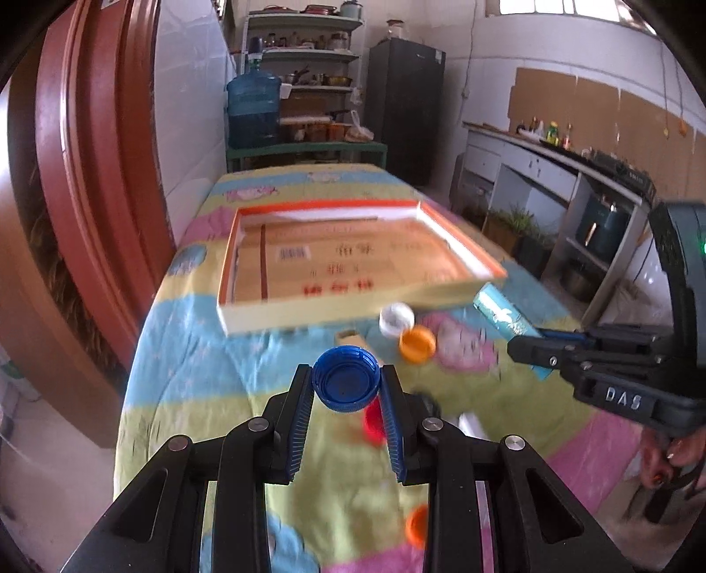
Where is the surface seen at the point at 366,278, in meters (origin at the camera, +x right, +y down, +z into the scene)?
(0.021, -0.026, 0.297)

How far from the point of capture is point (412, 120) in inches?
77.70

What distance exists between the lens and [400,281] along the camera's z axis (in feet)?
0.98

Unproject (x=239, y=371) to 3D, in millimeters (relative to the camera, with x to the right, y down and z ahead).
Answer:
(-84, 54, 194)

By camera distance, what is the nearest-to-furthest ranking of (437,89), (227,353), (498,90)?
(227,353)
(498,90)
(437,89)

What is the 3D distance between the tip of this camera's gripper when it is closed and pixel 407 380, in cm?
8.7

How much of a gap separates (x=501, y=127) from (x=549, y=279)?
135.3cm

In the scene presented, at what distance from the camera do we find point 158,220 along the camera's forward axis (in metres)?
0.28

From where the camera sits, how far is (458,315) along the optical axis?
25.9 cm

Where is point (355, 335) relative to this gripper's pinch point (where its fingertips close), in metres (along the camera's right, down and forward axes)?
(0.006, -0.008, 0.082)

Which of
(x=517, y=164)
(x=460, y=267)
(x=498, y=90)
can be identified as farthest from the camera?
(x=498, y=90)

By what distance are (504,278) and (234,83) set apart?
1319 millimetres

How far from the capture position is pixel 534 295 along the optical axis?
0.30 meters

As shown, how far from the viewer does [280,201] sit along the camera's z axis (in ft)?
1.60

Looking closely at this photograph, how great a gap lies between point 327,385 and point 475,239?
1.312ft

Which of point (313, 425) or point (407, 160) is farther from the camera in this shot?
point (407, 160)

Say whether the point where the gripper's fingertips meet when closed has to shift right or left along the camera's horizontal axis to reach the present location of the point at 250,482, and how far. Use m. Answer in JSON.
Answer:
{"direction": "left", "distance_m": 0.022}

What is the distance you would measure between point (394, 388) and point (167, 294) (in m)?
0.27

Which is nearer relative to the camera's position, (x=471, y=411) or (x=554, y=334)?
(x=554, y=334)

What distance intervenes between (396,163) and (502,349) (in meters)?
2.39

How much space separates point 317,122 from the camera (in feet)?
3.76

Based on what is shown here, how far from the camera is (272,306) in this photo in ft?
0.69

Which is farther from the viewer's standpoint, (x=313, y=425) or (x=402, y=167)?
(x=402, y=167)

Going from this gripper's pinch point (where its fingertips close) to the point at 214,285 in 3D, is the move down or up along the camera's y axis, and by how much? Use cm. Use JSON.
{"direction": "up", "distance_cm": 5.3}

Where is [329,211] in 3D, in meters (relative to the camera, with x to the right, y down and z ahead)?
(-0.029, -0.140, 0.408)

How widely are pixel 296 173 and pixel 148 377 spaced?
0.65 metres

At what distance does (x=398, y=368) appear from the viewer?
20.8 cm
